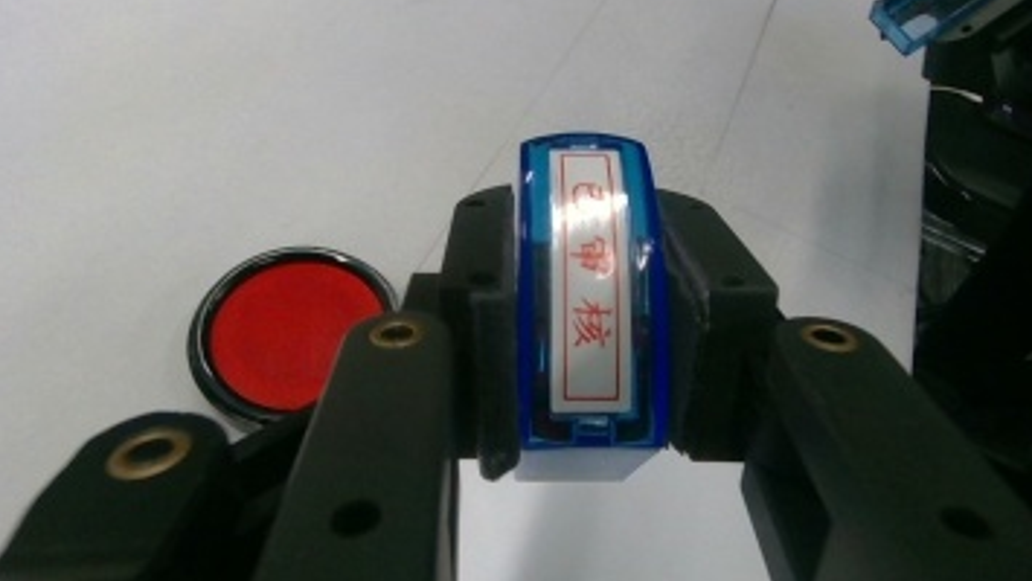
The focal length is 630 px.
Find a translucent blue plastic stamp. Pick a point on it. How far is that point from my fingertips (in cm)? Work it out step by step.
Where the fingertips would meet: at (562, 275), depth ≈ 10.8 cm
Translucent blue plastic stamp: at (591, 297), depth ≈ 9.6 cm
Forward = object depth - fingertip depth = 9.6 - 10.8 = -1.2 cm
Right of the fingertips ≈ 0.4 cm
Down from the fingertips ≈ 0.4 cm
Distance = √(forward² + right² + down²) = √((-1.2)² + 0.4² + 0.4²) = 1.3 cm
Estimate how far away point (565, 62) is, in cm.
32.9
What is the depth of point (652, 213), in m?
0.101
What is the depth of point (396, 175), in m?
0.267
